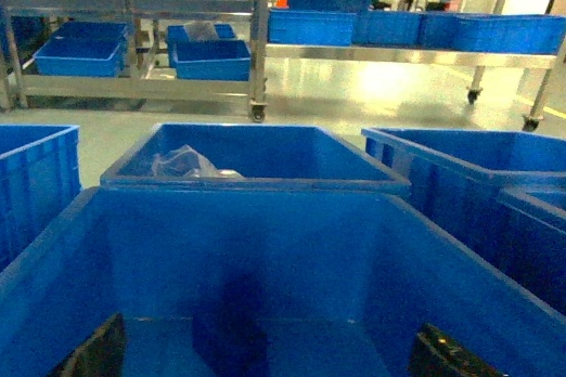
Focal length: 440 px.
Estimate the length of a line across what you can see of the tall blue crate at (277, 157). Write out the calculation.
True size ≈ 34.5 cm
Edges: (126, 152), (376, 161)
Apparent size = √((376 - 126)² + (161 - 152)²) = 250 px
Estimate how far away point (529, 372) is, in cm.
24.8
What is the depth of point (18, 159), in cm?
63.4
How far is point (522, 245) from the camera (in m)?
0.441
